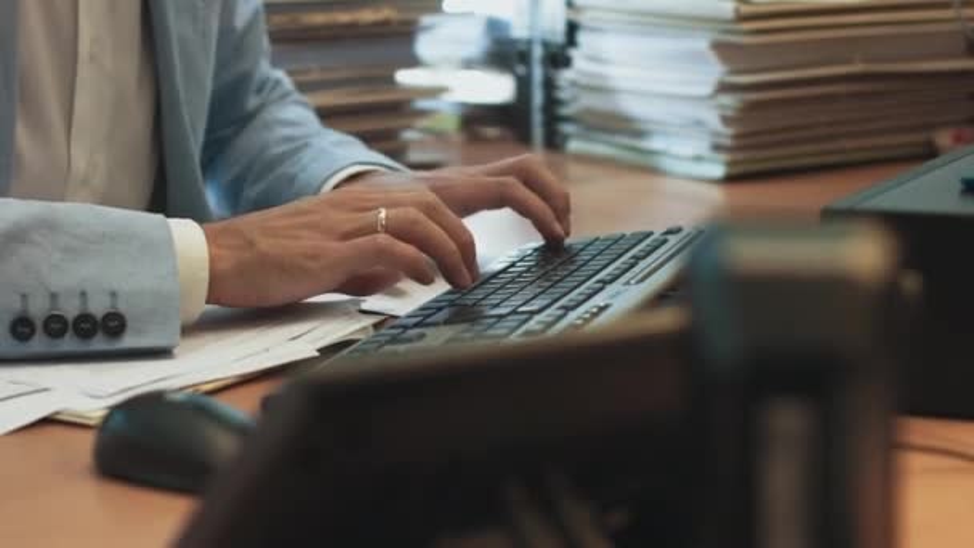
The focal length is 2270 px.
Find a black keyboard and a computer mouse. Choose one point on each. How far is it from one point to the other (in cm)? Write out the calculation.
Black keyboard: pixel (542, 292), depth ≈ 166.6 cm
Computer mouse: pixel (169, 439), depth ≈ 138.2 cm
Difference across the image ≈ 24.9 cm
Depth difference = 166.6 - 138.2 = 28.4 cm
Straight-line distance = √(difference across the image² + depth difference²) = √(24.9² + 28.4²) = 37.8 cm
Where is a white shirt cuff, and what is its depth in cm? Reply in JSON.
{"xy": [191, 268], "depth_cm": 173.0}
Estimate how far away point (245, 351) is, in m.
1.68
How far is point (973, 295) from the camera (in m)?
1.55
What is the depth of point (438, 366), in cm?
99.5
